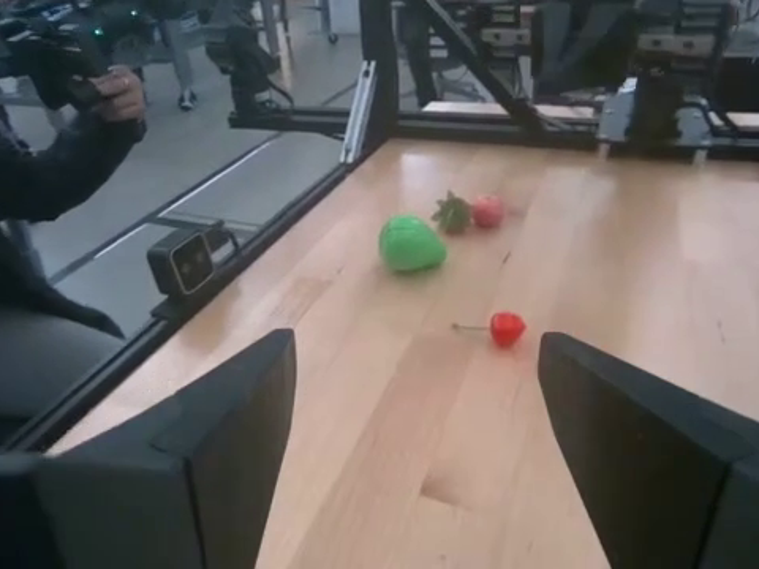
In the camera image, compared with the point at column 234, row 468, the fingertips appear higher.
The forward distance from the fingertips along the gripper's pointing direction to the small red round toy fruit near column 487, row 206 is 41.5 cm.
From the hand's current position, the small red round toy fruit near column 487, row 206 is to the right.
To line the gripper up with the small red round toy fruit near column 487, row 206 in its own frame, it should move 11.0 cm right and 5.4 cm down.
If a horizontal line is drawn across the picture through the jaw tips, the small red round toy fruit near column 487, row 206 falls above it.
